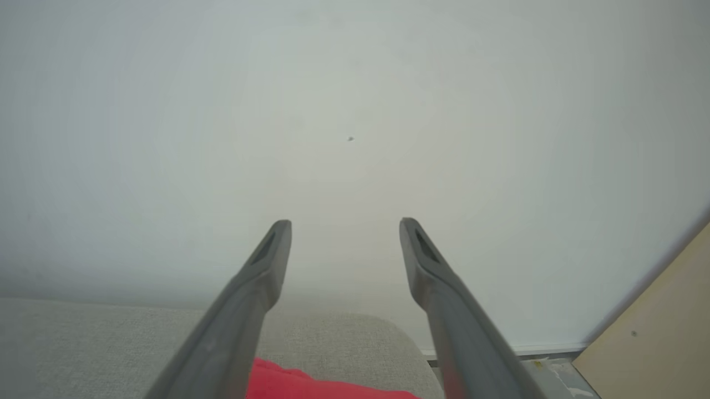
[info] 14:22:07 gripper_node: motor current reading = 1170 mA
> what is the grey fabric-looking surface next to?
it's next to the pale wall.
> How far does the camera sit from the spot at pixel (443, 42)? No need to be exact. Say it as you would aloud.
thirty-two centimetres
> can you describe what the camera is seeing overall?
the view is mostly a plain pale wall, with two grey gripper fingers reaching up from the bottom. below the wall there's a grey fabric-looking surface with something bright red in front of it. on the right there's a light wood-coloured panel and a bit of floor.
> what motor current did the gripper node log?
it logged a motor current of 1170 mA.
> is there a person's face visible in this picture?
no, there isn't
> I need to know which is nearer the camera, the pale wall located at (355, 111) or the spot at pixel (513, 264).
the pale wall located at (355, 111)
